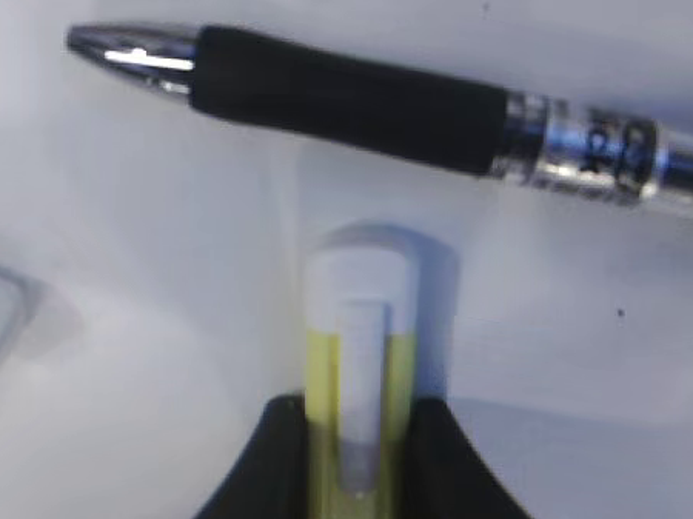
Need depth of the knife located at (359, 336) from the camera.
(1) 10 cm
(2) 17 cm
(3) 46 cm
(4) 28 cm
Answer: 1
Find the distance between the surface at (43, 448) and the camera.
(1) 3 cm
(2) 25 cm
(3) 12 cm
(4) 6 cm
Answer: 3
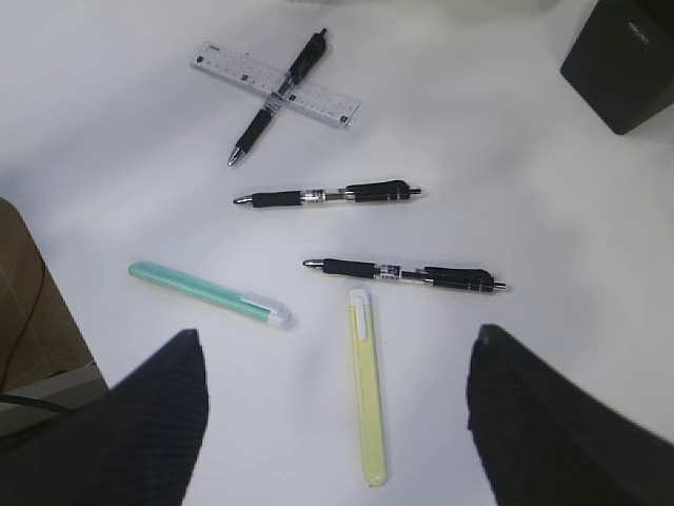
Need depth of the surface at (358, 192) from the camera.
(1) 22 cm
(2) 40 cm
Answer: 2
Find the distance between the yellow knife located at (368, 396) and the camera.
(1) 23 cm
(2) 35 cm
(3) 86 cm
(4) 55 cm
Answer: 2
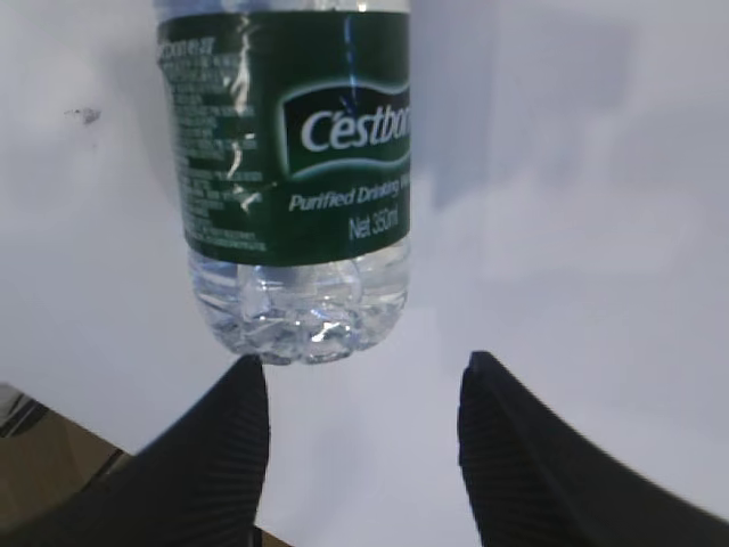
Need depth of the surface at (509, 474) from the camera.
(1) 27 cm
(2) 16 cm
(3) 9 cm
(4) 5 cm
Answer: 3
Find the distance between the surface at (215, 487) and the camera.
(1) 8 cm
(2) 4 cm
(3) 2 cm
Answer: 1
